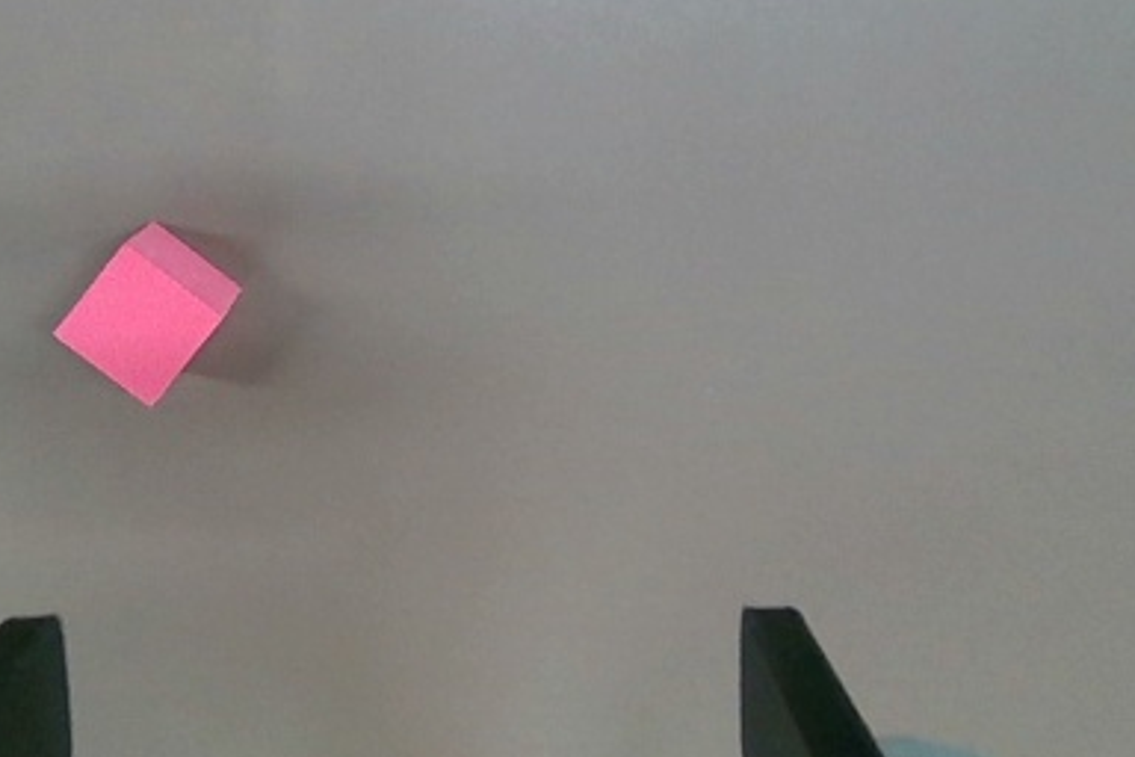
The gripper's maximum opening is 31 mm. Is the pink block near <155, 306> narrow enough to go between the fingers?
No
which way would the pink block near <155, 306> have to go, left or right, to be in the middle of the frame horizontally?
Right
